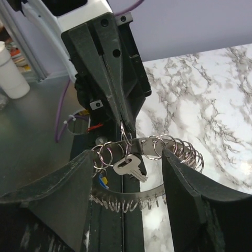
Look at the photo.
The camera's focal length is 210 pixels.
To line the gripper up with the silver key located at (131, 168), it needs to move 0.3 centimetres right.
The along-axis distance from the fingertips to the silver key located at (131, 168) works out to 0.8 centimetres.
